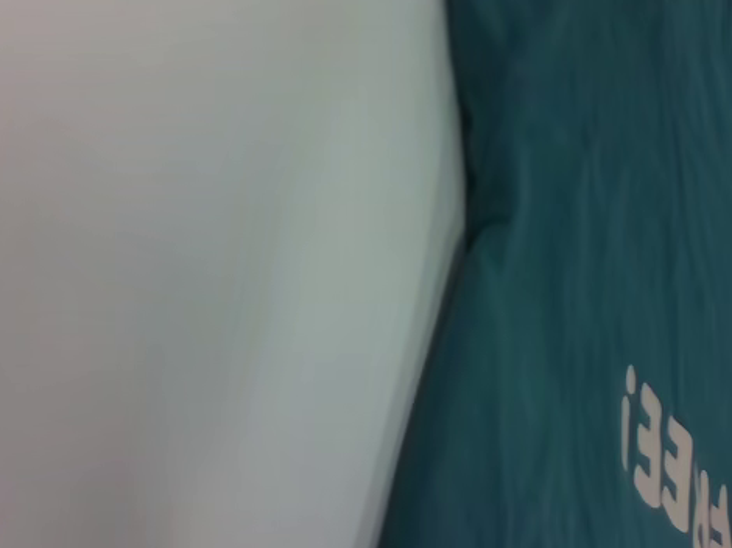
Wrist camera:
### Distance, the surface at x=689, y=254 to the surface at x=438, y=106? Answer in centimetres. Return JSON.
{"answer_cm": 27.8}

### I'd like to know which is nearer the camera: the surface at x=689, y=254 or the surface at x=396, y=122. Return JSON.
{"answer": "surface at x=396, y=122"}

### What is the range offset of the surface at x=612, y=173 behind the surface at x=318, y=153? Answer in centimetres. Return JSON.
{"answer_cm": 19.5}

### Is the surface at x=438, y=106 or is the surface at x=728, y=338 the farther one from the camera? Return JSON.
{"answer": "surface at x=728, y=338"}

